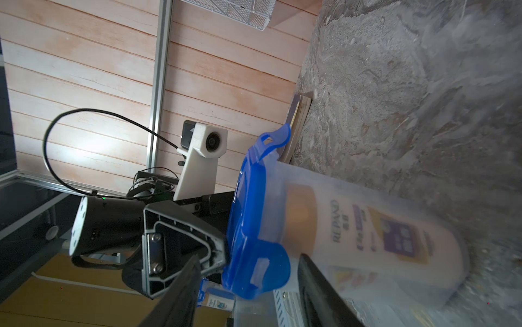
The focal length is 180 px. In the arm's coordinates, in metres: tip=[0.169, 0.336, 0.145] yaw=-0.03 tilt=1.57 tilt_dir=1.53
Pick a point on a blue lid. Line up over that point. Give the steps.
Blue lid: pixel (256, 273)
Where the gripper would land: (251, 265)
Error right in the picture ≈ 0.001 m
Error up in the picture ≈ -0.005 m
Picture right, in the arm's axes = (cos(yaw), sin(yaw)) = (cos(-0.03), sin(-0.03)) = (1.000, -0.030)
Picture up, in the arm's axes = (-sin(yaw), cos(yaw)) = (0.030, 1.000)
Move = error right · picture right + error up · picture up = 0.001 · (1.000, -0.030) + (-0.005) · (0.030, 1.000) = (0.001, -0.005) m
Goal = tip + move = (0.169, 0.336) + (0.001, -0.005) = (0.170, 0.331) m
Distance to move = √(0.001² + (-0.005)²) = 0.005 m
Lined up before the move (within 0.02 m)? 0.005 < 0.02, so yes
